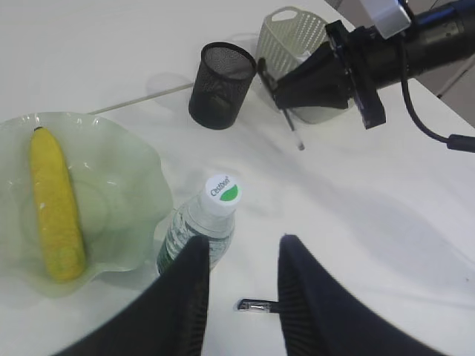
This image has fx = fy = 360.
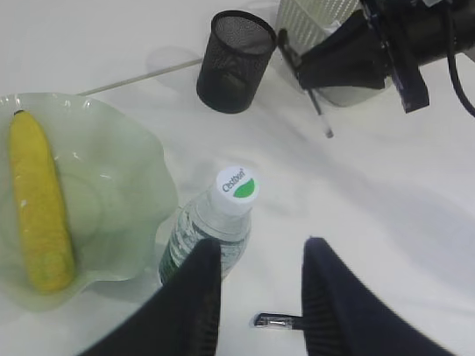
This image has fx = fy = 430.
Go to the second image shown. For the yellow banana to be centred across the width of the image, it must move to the right.
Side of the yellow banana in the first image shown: left.
